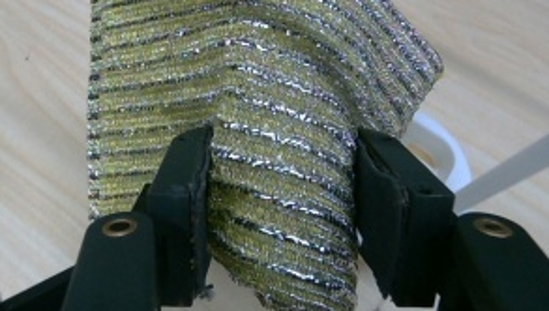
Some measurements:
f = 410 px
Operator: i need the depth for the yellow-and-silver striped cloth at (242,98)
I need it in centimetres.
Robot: Approx. 9.3 cm
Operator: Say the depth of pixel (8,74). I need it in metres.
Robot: Approx. 0.201 m
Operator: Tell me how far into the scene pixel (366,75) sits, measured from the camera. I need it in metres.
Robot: Approx. 0.104 m
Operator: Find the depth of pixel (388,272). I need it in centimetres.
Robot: Approx. 8.1 cm
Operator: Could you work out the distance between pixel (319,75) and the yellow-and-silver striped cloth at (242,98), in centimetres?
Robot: Approx. 2.0 cm
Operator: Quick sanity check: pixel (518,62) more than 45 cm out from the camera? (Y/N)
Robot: N
